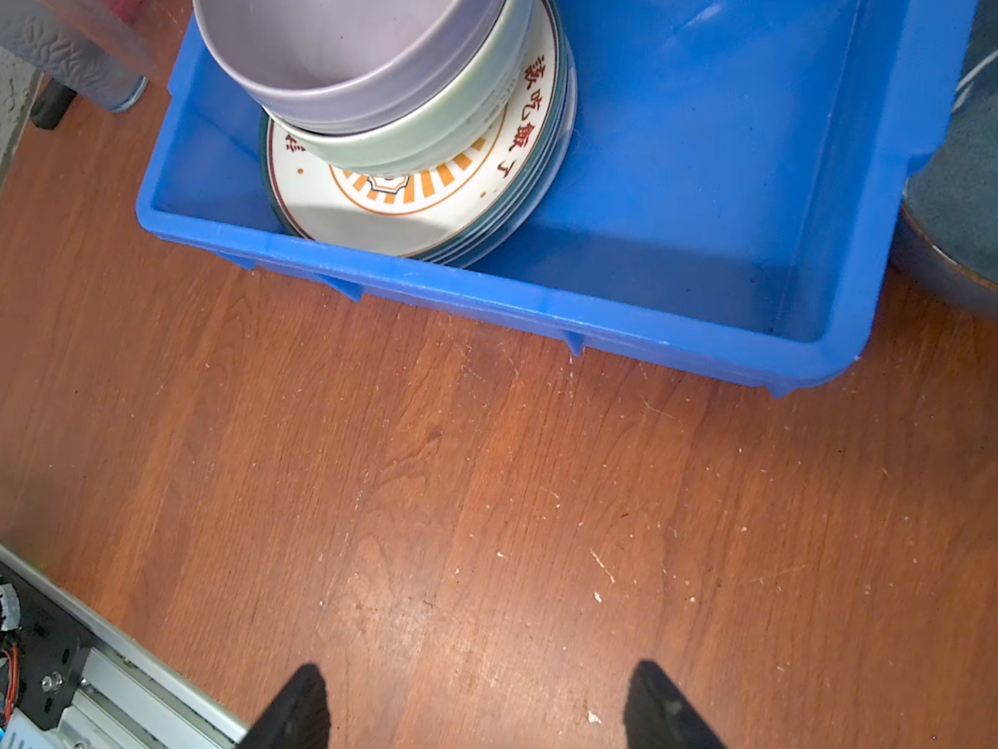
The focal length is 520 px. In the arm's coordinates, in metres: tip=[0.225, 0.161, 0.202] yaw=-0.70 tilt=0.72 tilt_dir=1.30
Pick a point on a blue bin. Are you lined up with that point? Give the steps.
Blue bin: pixel (769, 65)
Going straight down, the gripper lands at: (595, 560)
Offset right in the picture ~ 0.106 m
Offset up in the picture ~ 0.250 m
Picture right, in the arm's axes = (cos(yaw), sin(yaw)) = (cos(-0.70), sin(-0.70)) = (0.765, -0.644)
Picture up, in the arm's axes = (-sin(yaw), cos(yaw)) = (0.644, 0.765)
Move = offset right * picture right + offset up * picture up = 0.106 * (0.765, -0.644) + 0.250 * (0.644, 0.765) = (0.242, 0.123) m
Target = tip + move = (0.225, 0.161) + (0.242, 0.123) = (0.467, 0.284) m
Length of the move = sqrt(0.242**2 + 0.123**2) = 0.271 m
Lined up (within 0.02 m)? 0.271 >= 0.02, so no
